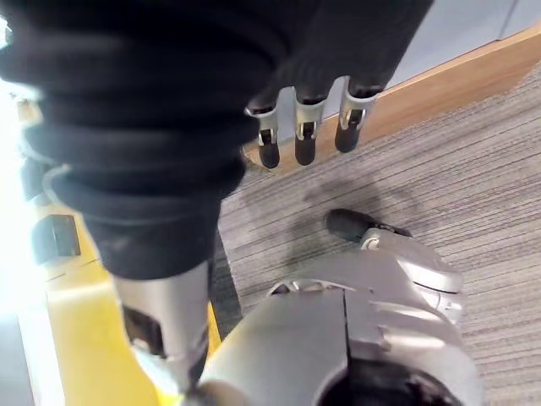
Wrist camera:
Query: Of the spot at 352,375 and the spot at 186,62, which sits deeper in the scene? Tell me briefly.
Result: It's the spot at 352,375.
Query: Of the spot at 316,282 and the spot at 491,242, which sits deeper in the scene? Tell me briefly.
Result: It's the spot at 491,242.
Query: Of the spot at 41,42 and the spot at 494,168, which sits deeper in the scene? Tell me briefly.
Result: It's the spot at 494,168.
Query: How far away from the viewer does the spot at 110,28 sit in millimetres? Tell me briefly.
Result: Roughly 62 millimeters from the viewpoint.
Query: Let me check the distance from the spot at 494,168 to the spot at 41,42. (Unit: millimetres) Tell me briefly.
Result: Just about 757 millimeters.
